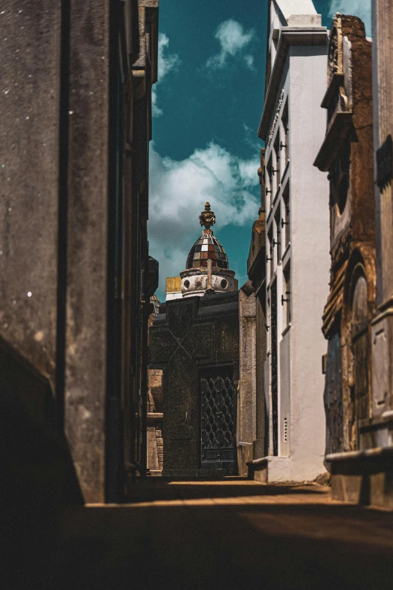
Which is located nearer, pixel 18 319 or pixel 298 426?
pixel 18 319

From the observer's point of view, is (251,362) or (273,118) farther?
(251,362)

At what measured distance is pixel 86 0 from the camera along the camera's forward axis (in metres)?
6.73

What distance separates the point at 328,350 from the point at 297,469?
231cm

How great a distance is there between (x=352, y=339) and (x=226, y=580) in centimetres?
892

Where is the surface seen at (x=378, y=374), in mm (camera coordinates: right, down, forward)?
(1600, 696, 7926)

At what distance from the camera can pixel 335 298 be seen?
40.0 feet

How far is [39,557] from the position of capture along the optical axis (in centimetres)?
285

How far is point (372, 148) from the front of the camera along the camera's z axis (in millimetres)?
11758

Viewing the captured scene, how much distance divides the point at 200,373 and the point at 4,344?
2058 cm

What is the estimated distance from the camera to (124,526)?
164 inches

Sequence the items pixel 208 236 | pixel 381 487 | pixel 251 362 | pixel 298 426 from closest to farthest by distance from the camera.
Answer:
pixel 381 487
pixel 298 426
pixel 251 362
pixel 208 236

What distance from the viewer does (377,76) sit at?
940 cm

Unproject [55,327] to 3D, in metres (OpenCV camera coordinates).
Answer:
(-0.96, 0.22, 6.09)

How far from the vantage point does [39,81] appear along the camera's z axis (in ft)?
21.3

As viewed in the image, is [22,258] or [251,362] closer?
[22,258]

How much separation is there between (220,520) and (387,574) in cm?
223

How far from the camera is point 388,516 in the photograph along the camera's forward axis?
16.0 feet

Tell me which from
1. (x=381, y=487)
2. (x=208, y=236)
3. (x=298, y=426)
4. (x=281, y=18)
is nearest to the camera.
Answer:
(x=381, y=487)

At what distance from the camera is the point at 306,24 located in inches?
653

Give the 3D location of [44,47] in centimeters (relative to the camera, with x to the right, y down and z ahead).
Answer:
(-110, -180, 656)

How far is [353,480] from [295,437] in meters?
8.25

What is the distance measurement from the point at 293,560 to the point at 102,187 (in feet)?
13.2
